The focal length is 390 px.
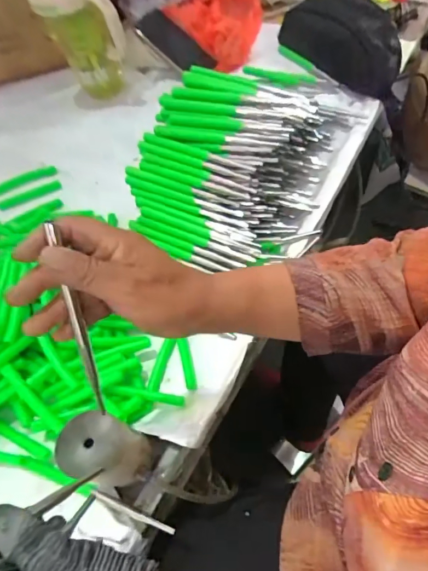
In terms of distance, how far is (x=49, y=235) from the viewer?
0.903 feet

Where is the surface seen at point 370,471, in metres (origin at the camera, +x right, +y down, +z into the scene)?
(0.110, 0.130, 0.255)

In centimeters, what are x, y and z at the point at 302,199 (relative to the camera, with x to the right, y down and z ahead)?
(14.3, -13.4, 60.6)

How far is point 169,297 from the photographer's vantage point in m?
0.283

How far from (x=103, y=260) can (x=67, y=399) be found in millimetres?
269

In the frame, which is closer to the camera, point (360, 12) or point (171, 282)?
point (171, 282)

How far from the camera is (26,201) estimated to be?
711 millimetres

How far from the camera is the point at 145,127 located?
2.479 feet

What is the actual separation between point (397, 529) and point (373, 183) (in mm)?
1126

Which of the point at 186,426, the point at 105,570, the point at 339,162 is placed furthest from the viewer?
the point at 339,162

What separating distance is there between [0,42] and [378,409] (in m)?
0.877

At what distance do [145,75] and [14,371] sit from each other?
611 millimetres

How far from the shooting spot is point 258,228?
1.877 feet

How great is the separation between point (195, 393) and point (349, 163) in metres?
0.426

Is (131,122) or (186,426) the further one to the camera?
(131,122)

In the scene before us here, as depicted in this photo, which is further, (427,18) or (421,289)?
(427,18)

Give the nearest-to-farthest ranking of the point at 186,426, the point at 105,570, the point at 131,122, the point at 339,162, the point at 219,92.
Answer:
the point at 105,570 → the point at 186,426 → the point at 219,92 → the point at 339,162 → the point at 131,122

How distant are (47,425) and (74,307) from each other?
9.67 inches

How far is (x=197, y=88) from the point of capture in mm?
565

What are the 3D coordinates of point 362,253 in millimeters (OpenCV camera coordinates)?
(136, -28, 340)

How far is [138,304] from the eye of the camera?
0.280 meters

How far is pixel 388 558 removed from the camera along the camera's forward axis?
19.5 cm

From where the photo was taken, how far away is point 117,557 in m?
0.265
